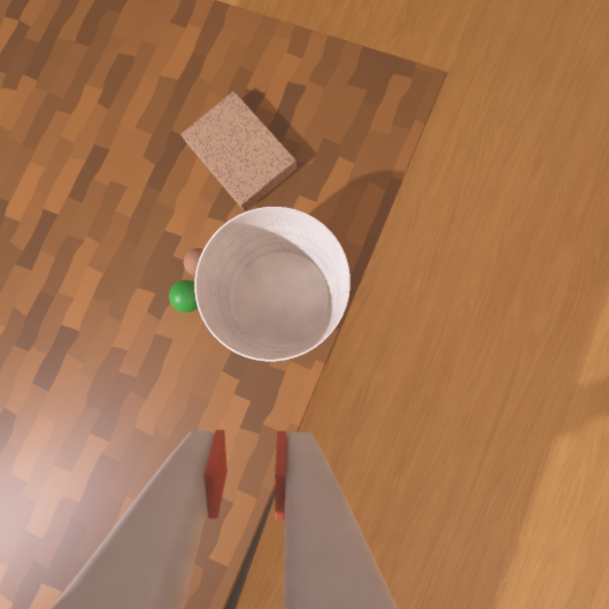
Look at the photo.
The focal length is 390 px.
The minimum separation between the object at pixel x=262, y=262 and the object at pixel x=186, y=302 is 3 cm.
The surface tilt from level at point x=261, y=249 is 75°.
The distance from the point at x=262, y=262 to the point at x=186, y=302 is 9 cm.
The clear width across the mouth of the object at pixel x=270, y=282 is 13 cm.
